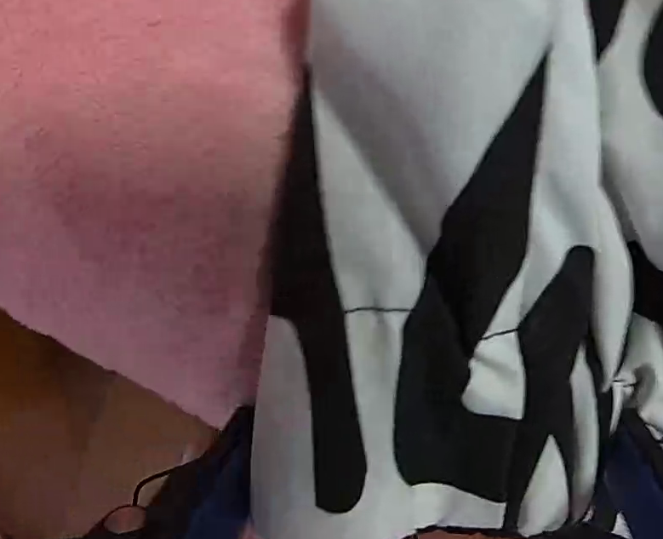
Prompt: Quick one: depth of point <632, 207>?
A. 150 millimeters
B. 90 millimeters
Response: B

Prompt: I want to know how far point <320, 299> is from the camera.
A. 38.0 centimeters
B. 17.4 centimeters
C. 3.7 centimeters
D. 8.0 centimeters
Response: D

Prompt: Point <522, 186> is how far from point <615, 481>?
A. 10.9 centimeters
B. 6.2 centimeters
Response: B

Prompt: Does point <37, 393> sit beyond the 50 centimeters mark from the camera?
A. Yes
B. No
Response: A

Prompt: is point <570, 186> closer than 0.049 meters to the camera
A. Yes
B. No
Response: B

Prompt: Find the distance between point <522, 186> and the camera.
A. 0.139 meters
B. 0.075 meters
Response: B

